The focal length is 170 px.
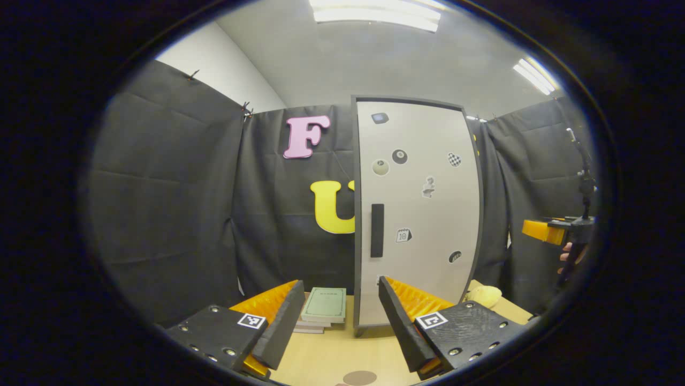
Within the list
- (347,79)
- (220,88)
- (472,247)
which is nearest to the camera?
(472,247)

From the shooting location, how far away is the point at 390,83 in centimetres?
184.2

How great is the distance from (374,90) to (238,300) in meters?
2.99

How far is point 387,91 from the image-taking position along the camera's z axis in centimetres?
199.3

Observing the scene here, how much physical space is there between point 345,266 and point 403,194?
25.45 inches

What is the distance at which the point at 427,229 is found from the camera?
408mm

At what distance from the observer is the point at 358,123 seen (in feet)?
1.46

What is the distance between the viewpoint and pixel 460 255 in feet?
1.30

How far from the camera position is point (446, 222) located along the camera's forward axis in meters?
0.41

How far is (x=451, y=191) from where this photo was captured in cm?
41.2

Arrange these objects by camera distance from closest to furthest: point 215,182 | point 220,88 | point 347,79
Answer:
point 215,182 < point 220,88 < point 347,79

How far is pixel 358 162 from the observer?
0.44 metres

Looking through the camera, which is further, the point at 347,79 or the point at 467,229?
the point at 347,79

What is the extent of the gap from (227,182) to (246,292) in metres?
0.81

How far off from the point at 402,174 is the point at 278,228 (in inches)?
29.70

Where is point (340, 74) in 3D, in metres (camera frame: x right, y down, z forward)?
(-0.008, -1.885, 1.798)

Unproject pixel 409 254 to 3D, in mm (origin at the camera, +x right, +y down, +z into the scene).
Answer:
(181, 180, 406)

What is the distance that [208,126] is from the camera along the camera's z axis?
2.320ft

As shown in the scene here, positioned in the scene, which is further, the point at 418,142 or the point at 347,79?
the point at 347,79

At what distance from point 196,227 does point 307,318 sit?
0.71 m

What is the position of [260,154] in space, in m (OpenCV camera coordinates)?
(-0.508, -0.298, 0.969)

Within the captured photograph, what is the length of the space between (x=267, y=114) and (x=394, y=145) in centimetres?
101.3
